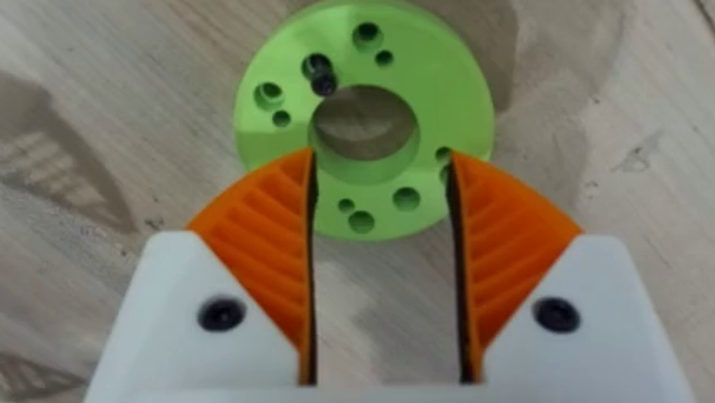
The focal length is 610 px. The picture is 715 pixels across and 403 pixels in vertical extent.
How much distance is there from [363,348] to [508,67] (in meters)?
0.144

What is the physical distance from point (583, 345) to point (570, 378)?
0.011 metres

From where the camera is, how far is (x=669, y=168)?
0.230m

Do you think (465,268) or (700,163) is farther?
(700,163)

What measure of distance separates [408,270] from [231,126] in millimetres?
94

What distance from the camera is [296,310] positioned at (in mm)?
148

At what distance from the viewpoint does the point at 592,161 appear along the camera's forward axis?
230 millimetres

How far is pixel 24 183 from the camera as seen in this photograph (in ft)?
0.798

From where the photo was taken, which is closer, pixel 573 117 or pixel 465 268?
pixel 465 268

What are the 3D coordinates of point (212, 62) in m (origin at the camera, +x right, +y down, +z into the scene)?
(-0.051, -0.049, 0.214)

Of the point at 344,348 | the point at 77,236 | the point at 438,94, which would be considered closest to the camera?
the point at 438,94

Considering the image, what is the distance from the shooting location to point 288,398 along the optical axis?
117mm

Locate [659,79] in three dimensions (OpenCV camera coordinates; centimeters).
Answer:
(10.7, -4.3, 21.2)

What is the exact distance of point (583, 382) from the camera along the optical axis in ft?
0.413

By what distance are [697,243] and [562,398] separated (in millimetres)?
163

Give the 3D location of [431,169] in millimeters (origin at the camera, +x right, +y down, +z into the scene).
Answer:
(26, -11, 212)

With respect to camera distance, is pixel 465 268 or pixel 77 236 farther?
pixel 77 236

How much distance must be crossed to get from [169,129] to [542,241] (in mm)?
141

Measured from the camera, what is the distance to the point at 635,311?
0.142 m

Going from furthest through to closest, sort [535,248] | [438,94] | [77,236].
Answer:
[77,236], [438,94], [535,248]

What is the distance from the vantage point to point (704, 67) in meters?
0.209

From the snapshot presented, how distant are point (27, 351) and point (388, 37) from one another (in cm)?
22.7

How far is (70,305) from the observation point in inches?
10.84
